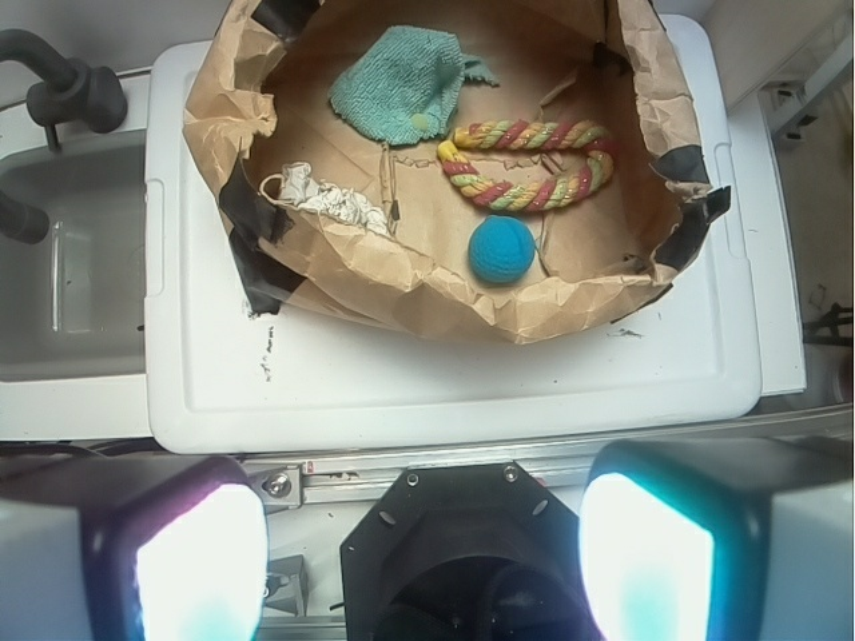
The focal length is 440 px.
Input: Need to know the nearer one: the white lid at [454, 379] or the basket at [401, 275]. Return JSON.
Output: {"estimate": "basket"}
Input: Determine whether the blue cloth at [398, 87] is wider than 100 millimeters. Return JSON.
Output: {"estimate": false}
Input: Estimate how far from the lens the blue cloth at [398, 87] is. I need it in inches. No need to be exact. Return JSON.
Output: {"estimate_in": 11}
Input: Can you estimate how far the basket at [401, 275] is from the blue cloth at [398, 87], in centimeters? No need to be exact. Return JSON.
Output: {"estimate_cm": 16}
